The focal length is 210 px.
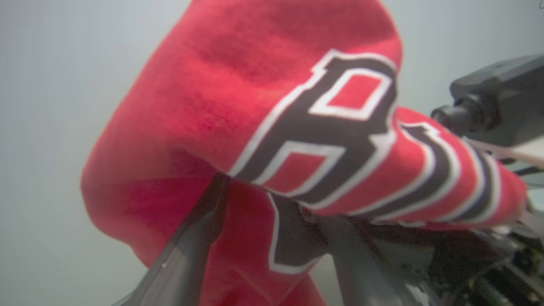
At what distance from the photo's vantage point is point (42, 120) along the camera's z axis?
431mm

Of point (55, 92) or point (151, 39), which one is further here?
point (151, 39)

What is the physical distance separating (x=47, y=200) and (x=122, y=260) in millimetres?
265

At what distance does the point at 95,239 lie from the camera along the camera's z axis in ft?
1.756

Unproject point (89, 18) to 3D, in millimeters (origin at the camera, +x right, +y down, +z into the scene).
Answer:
(-430, -307, 470)

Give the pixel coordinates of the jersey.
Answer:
[238,98]

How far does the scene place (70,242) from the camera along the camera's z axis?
492 millimetres

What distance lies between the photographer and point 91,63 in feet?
1.602

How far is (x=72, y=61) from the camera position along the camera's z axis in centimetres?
45.8

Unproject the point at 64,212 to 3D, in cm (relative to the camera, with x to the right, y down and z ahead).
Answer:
(-49.3, 15.6, 47.8)

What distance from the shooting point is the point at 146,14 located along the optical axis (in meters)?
0.573

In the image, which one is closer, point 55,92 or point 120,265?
point 55,92

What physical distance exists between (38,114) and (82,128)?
0.084 m

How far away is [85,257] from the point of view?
520 mm

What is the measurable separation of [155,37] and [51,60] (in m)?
0.256

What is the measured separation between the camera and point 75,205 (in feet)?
1.629

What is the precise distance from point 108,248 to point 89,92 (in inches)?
16.49
